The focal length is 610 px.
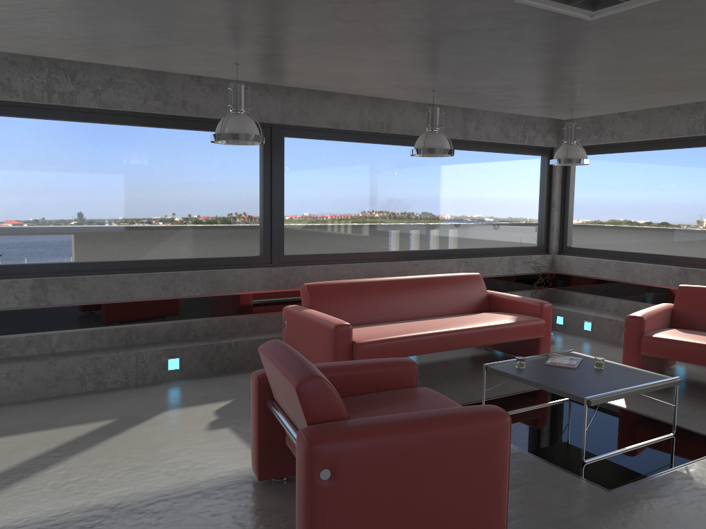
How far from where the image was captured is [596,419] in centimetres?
478

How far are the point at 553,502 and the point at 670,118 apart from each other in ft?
17.6

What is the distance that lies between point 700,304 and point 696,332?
372mm

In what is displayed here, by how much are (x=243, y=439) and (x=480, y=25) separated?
121 inches

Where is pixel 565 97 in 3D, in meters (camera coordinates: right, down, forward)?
(1.94, -1.53, 5.58)

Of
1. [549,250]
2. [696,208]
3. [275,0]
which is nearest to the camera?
[275,0]

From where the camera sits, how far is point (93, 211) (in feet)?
18.4

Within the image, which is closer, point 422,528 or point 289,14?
point 422,528

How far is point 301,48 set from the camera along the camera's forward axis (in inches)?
155

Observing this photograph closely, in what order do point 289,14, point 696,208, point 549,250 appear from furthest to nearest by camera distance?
point 549,250, point 696,208, point 289,14

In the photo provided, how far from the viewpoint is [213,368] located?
5838 millimetres

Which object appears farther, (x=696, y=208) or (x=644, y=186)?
(x=644, y=186)

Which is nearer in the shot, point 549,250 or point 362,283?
point 362,283

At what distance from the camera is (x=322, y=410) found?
2.76 metres

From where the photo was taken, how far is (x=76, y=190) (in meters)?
5.50

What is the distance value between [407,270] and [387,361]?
358 cm

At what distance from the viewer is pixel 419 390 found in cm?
375

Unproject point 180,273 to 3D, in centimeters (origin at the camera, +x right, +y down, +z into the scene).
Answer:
(-166, 9, 591)

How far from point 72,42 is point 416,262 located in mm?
4538

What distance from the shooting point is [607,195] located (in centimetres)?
804

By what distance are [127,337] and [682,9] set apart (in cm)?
500

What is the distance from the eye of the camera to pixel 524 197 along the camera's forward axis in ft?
27.6

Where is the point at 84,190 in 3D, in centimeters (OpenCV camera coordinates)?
(-243, -67, 554)
